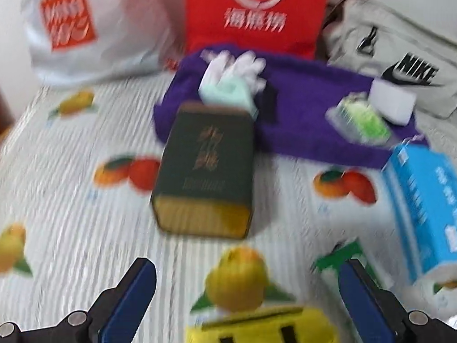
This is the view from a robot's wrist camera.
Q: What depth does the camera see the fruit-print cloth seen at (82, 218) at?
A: 24.2 cm
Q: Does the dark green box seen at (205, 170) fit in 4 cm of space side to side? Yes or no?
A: No
